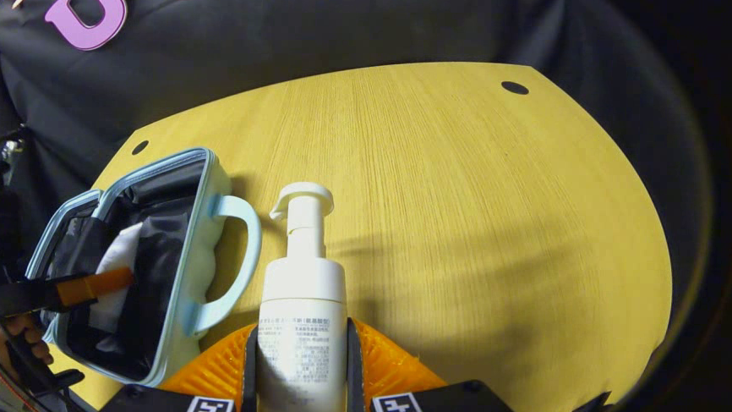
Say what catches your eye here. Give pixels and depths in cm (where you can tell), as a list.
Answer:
- white pump bottle (302, 328): 10.8 cm
- worktop (479, 201): 30.5 cm
- tube (119, 249)

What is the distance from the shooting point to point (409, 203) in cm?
31.5

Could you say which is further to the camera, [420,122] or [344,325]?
[420,122]

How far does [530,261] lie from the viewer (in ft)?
0.821

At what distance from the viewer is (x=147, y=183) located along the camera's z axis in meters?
0.314

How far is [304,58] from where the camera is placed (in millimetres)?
527

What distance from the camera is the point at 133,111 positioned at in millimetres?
529

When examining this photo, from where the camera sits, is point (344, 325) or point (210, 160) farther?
point (210, 160)

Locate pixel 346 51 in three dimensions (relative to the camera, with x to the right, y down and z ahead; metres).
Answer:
(-0.022, -0.398, 0.524)

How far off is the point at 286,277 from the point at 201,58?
0.651 m

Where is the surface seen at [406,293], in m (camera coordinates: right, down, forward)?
(0.043, 0.094, 0.249)

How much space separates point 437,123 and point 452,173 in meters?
0.119

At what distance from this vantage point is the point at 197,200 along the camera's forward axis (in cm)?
24.7

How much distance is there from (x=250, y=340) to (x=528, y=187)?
0.352 m

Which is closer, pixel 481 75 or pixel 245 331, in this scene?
pixel 245 331

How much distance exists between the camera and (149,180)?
31.2 cm

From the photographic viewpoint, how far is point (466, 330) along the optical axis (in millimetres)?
219

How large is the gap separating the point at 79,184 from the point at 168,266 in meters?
0.871
